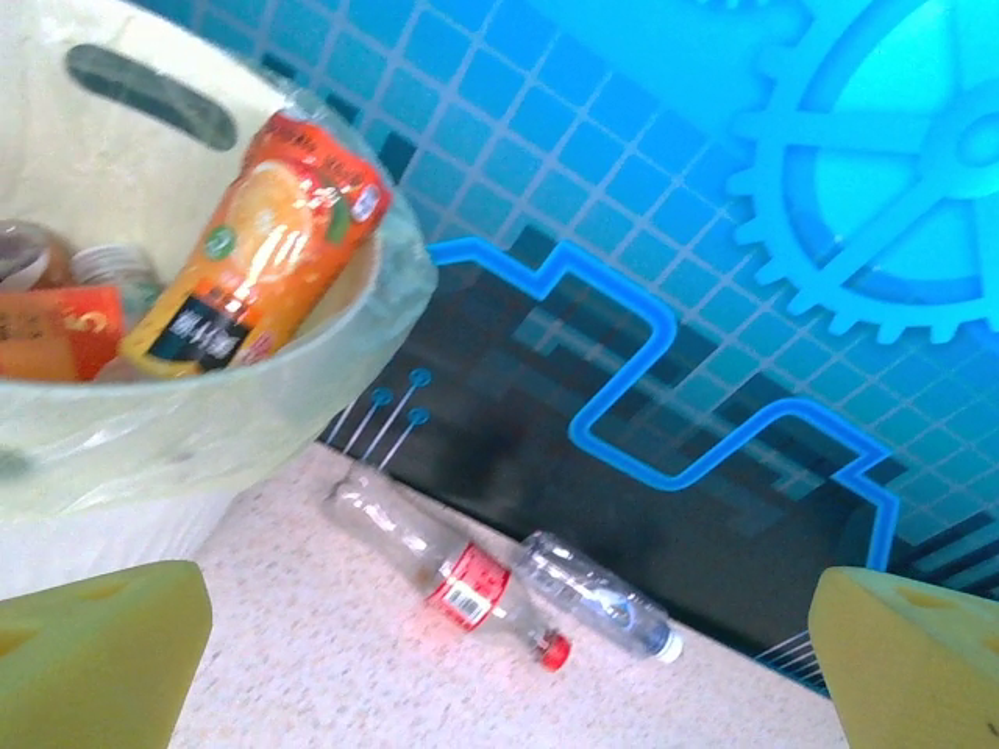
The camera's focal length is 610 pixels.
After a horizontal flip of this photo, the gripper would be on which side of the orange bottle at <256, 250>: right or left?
Left
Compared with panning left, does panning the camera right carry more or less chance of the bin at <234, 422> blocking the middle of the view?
Less
